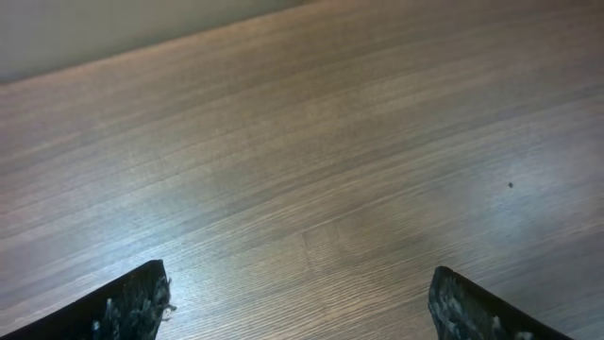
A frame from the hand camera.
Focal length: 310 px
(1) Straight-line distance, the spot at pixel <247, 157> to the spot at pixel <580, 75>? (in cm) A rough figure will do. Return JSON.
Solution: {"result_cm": 43}
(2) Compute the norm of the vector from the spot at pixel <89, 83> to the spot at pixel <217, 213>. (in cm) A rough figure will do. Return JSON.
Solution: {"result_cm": 23}
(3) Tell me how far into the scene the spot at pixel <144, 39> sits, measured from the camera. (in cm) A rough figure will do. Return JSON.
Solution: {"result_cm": 39}
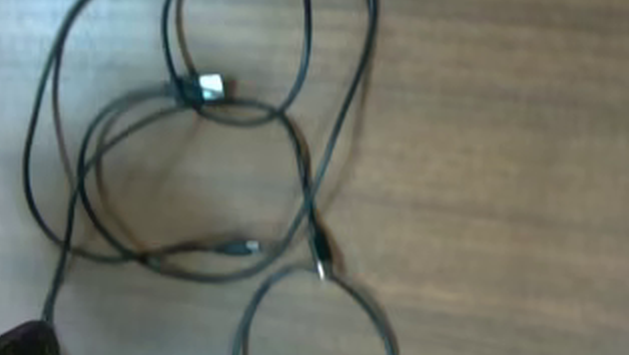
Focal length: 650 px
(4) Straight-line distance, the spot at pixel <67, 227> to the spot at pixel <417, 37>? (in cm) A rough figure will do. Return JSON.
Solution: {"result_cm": 23}
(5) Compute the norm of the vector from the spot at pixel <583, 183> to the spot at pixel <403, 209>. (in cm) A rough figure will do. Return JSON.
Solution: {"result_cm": 9}
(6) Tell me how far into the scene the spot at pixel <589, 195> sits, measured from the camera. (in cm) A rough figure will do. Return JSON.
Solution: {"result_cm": 32}
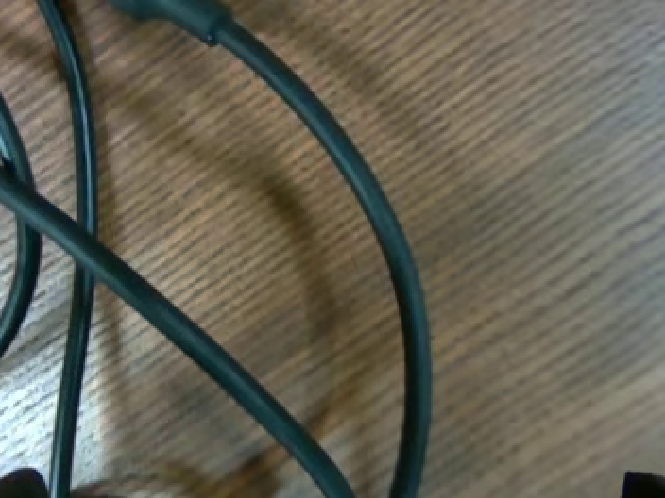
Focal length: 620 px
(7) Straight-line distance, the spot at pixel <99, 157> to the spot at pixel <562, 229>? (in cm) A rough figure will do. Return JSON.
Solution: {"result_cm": 8}
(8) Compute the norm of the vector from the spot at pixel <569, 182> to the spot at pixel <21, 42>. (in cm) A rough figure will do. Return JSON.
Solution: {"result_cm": 10}
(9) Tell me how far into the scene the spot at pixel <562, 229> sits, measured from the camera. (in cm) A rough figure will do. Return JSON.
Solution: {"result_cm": 11}
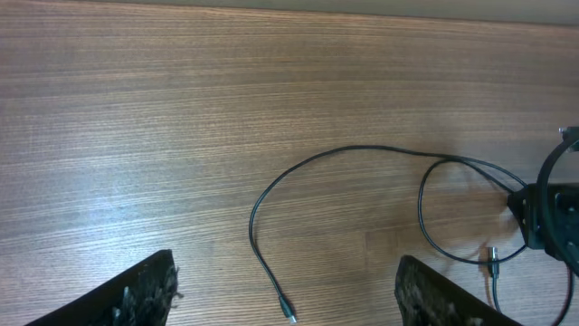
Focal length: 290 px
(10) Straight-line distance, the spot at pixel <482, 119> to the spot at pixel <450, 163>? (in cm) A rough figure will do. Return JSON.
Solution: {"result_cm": 8}
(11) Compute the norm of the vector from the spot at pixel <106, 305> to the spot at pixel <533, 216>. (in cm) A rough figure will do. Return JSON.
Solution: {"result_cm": 36}
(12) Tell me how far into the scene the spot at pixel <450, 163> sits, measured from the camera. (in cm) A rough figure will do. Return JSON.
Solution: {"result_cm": 36}
